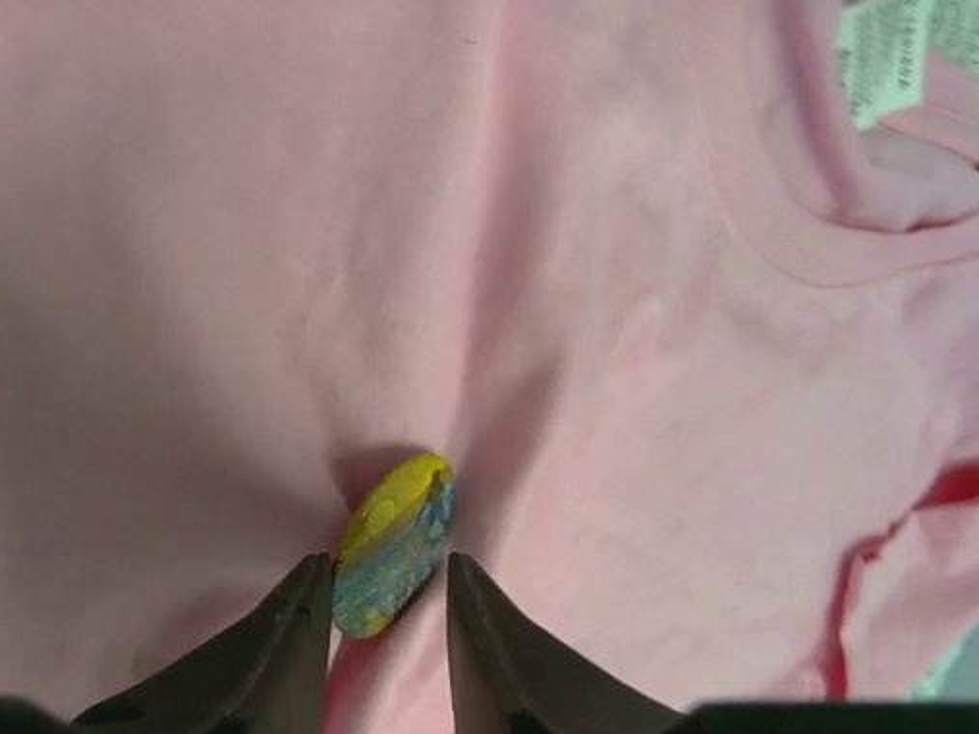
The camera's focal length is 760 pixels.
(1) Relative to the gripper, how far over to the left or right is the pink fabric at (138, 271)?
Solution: Best guess: 4.0 cm to the left.
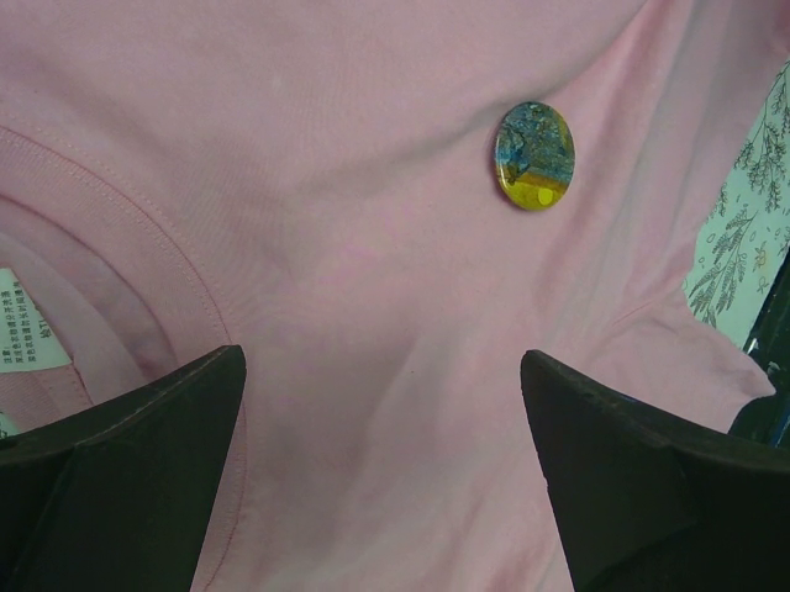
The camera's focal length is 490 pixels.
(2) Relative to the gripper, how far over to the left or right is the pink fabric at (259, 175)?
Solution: Best guess: 4.1 cm to the left.
